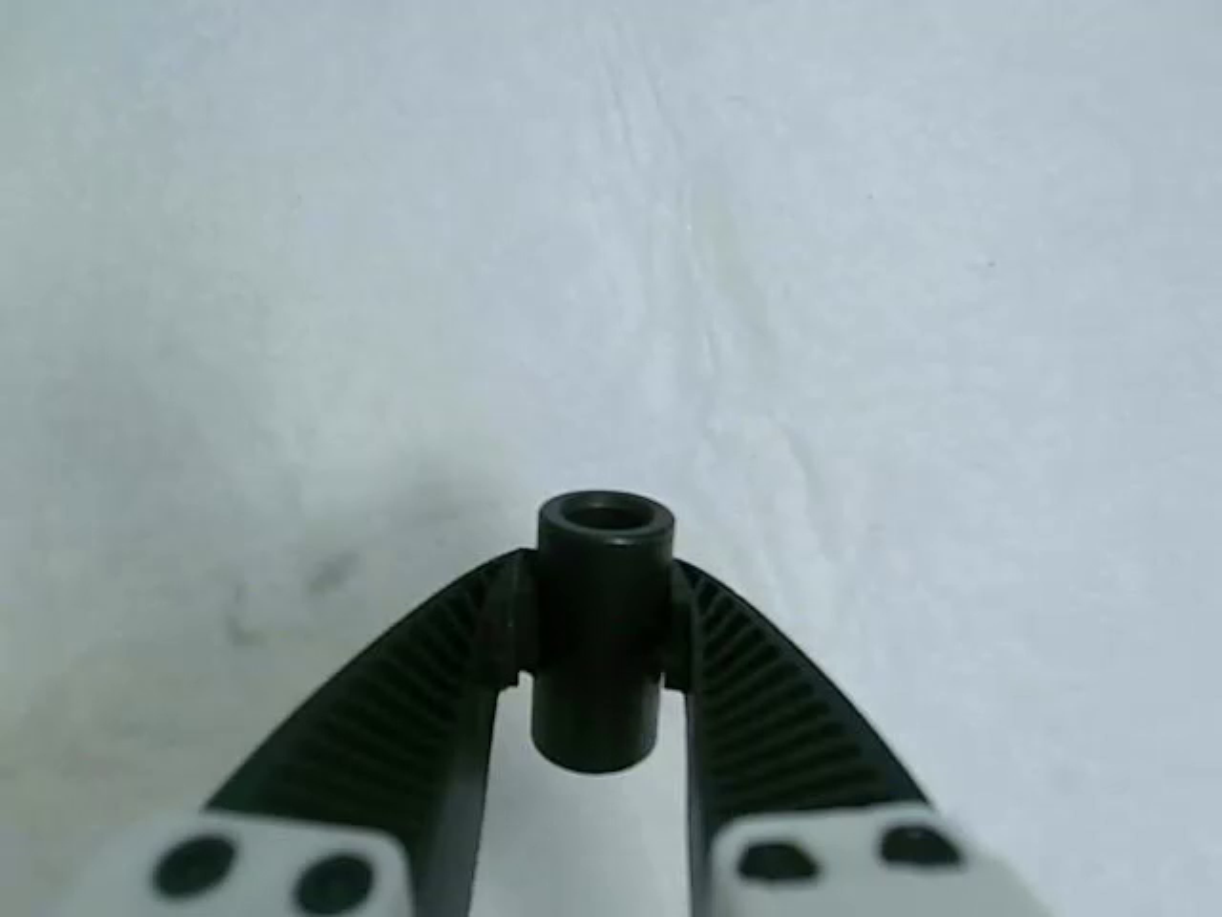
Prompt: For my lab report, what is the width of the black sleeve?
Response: approximately 2.0 centimetres

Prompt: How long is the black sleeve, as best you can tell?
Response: approximately 4.3 centimetres

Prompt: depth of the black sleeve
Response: approximately 12.3 centimetres

